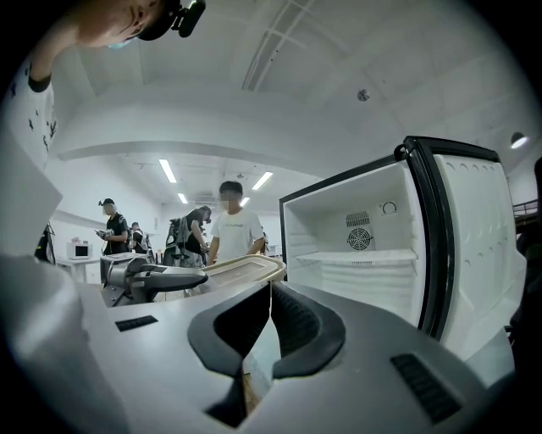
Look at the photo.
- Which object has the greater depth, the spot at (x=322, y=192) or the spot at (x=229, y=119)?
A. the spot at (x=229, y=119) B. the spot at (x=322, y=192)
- A. the spot at (x=229, y=119)
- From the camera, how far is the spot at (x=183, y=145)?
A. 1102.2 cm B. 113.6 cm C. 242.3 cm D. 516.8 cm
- B. 113.6 cm
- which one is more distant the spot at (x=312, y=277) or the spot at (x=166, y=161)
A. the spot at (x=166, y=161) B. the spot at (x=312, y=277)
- A. the spot at (x=166, y=161)
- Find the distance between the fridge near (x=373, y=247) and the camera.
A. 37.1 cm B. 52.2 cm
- A. 37.1 cm
